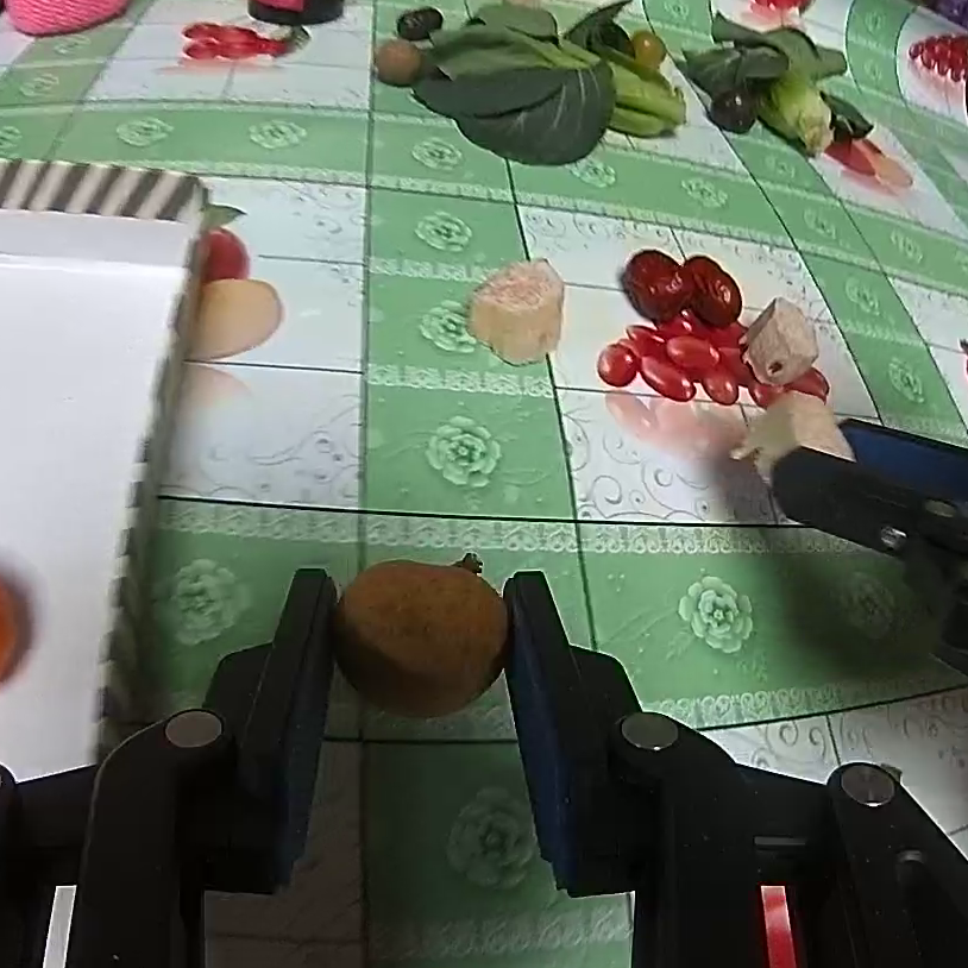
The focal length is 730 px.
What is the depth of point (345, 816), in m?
0.139
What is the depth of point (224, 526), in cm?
17.9
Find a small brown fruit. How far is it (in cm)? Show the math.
Position in the image: (414, 629)
Opposite edges: (336, 643), (505, 634)
Size in pixels = √((505 - 336)² + (643 - 634)²) = 169 px
Real size ≈ 2.6 cm
Depth = focal length × real size / size in pixels = 730 × 2.6 / 169 = 11.2 cm
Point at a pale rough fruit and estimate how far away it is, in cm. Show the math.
Position in the image: (520, 301)
Opposite edges: (516, 263), (516, 363)
Size in pixels = 363 - 263 = 100 px
Real size ≈ 3.2 cm
Depth = focal length × real size / size in pixels = 730 × 3.2 / 100 = 23.4 cm
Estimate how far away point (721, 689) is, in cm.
16.9
